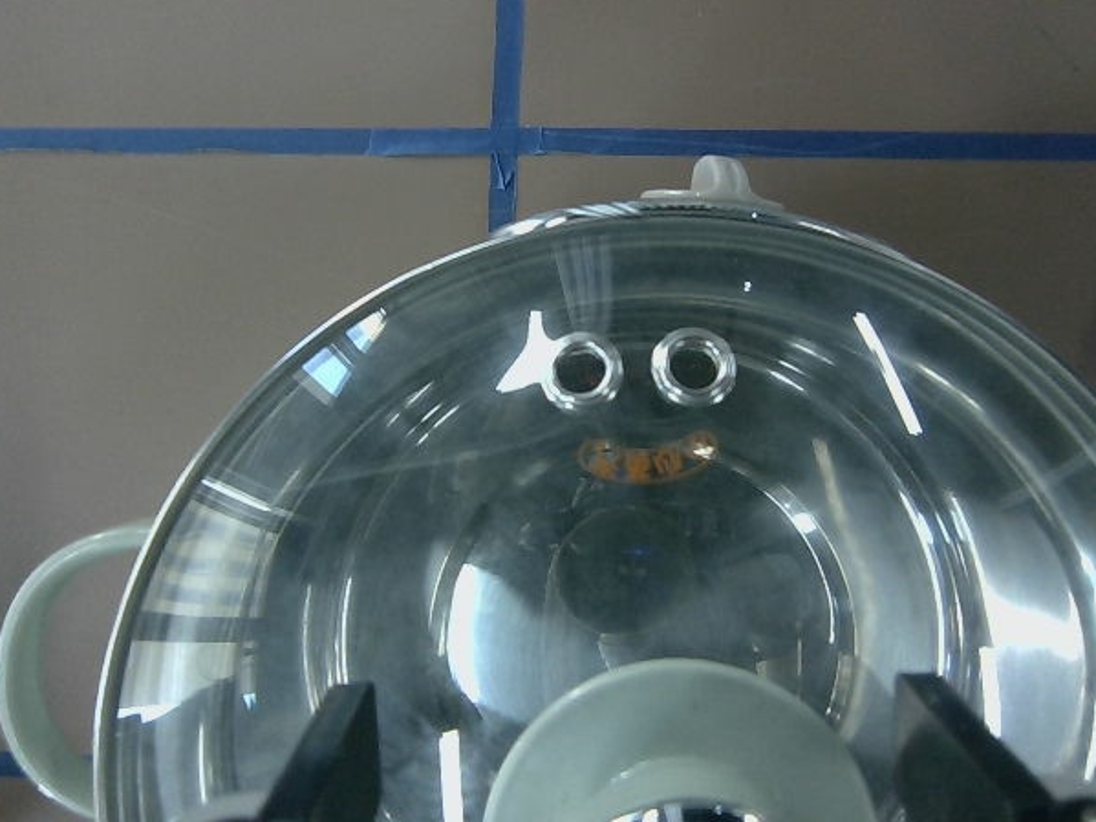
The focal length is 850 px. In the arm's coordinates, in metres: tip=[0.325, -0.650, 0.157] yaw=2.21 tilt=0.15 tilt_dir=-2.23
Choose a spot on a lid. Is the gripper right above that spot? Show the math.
Lid: at (654, 442)
Spot straight below the gripper: (630, 695)
Gap right in the image ≈ 0.011 m
Gap up in the image ≈ 0.045 m
Image right, in the arm's axes = (cos(yaw), sin(yaw)) = (cos(2.21), sin(2.21)) = (-0.597, 0.803)
Image up, in the arm's axes = (-sin(yaw), cos(yaw)) = (-0.803, -0.597)
Move = gap right * image right + gap up * image up = 0.011 * (-0.597, 0.803) + 0.045 * (-0.803, -0.597) = (-0.043, -0.018) m
New position = tip + move = (0.325, -0.650) + (-0.043, -0.018) = (0.282, -0.668) m
Distance to move = sqrt((-0.043)^2 + (-0.018)^2) = 0.047 m
Lined up (within 0.02 m)? 0.047 >= 0.02, so no
